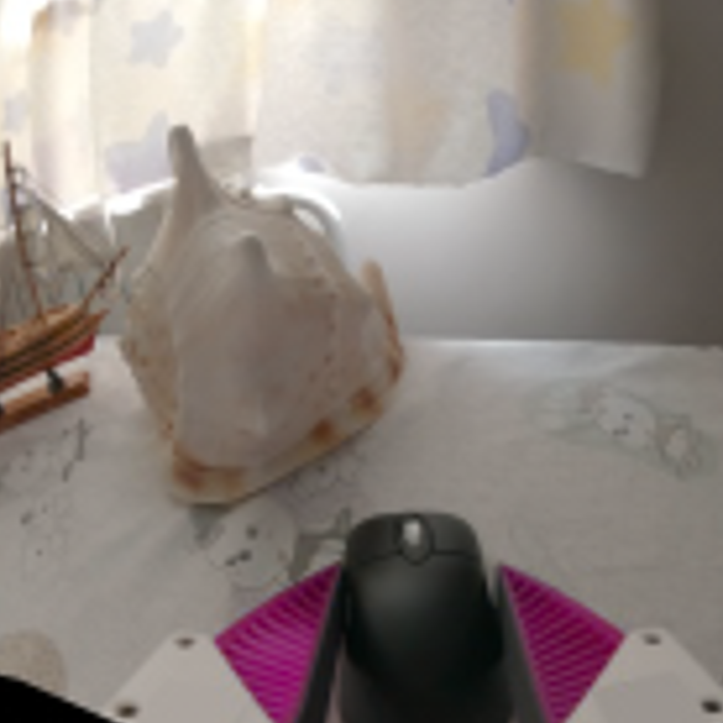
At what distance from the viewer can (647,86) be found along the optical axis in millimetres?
343

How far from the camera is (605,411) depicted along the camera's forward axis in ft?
0.94

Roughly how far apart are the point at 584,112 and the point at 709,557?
0.46 metres

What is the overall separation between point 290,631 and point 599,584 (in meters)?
0.15

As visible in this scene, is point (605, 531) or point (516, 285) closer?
point (605, 531)

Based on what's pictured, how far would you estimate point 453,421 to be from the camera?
0.29m

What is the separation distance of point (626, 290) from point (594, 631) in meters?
0.57

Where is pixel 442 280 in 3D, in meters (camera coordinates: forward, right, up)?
(0.600, 0.106, 0.110)

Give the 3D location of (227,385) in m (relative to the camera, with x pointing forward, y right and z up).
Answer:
(0.219, -0.066, -0.011)

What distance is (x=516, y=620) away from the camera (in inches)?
4.17

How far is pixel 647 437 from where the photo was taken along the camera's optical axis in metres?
0.26

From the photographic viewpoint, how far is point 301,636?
4.10 inches

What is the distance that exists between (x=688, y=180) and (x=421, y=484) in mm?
531

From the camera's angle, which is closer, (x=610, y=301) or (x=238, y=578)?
(x=238, y=578)

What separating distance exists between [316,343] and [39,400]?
0.884 feet

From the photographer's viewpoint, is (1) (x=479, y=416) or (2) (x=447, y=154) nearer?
(1) (x=479, y=416)

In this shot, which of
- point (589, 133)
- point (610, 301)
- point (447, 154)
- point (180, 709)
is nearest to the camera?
point (180, 709)

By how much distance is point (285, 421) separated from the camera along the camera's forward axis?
23.8 cm

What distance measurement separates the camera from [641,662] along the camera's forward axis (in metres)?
0.07

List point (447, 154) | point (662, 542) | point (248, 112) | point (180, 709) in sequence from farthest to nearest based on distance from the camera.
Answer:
point (248, 112)
point (447, 154)
point (662, 542)
point (180, 709)

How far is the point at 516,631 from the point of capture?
0.10m

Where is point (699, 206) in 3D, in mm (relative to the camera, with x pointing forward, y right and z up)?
(460, 436, 219)

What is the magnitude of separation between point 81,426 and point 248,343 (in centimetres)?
19.9
